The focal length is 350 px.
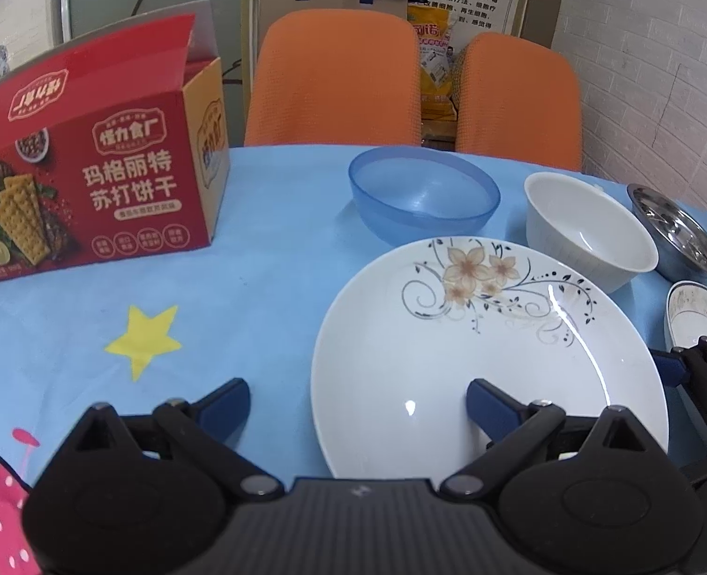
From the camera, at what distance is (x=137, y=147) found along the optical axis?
155mm

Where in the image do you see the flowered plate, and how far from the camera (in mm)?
[470,343], 173 mm

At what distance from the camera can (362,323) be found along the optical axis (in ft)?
0.51

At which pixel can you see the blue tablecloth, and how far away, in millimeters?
[212, 291], 189 millimeters

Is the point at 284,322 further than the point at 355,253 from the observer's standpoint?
No

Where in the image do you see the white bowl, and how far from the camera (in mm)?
[587,230], 238 mm

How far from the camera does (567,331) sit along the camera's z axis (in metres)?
0.17

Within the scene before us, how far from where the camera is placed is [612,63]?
632 mm

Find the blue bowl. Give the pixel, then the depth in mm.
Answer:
[423,197], 264 mm

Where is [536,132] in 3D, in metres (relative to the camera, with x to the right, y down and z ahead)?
(0.444, -0.384, 0.711)

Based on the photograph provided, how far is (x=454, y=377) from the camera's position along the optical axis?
0.16 m

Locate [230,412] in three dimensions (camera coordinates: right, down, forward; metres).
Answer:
(-0.047, 0.047, 0.121)

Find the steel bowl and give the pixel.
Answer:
(676,239)

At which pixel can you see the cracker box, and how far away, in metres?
(95, 192), 0.164 metres

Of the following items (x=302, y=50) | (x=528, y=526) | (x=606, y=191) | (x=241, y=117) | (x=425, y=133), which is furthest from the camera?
(x=241, y=117)

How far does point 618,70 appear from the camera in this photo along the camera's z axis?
2.037 ft

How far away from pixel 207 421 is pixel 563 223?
10.96 inches

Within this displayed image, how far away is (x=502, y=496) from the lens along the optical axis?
5.2 centimetres

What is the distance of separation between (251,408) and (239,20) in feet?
4.12

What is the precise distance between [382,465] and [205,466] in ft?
0.26

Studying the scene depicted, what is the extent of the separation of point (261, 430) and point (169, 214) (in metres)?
0.14

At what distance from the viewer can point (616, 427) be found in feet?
0.25

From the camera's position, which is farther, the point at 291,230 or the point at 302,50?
the point at 302,50
